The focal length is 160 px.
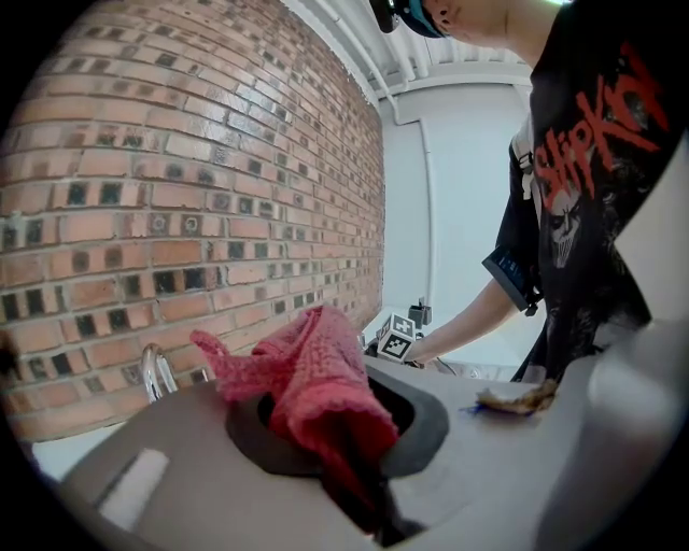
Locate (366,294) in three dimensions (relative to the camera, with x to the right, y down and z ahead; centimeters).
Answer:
(12.9, 15.1, 108.8)

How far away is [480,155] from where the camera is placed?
839 mm

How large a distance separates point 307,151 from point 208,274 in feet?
1.801

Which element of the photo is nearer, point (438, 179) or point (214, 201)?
point (214, 201)

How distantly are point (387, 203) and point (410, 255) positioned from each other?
18.65 inches

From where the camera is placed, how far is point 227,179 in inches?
12.65

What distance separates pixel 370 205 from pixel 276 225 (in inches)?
30.12

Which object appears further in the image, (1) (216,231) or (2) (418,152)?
(2) (418,152)

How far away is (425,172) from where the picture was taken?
1.083 metres

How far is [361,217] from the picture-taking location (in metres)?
0.946

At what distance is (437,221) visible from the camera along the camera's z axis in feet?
3.561

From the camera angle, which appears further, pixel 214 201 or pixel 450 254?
pixel 450 254

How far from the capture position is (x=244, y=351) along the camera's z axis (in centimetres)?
39.8

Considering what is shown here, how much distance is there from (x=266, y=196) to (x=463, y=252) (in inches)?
47.89

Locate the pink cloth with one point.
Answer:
(317, 377)

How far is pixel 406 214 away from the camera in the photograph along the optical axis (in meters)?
1.210

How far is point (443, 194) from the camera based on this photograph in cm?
103.8

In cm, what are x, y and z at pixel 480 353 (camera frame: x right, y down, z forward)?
(61.3, 37.6, 58.0)
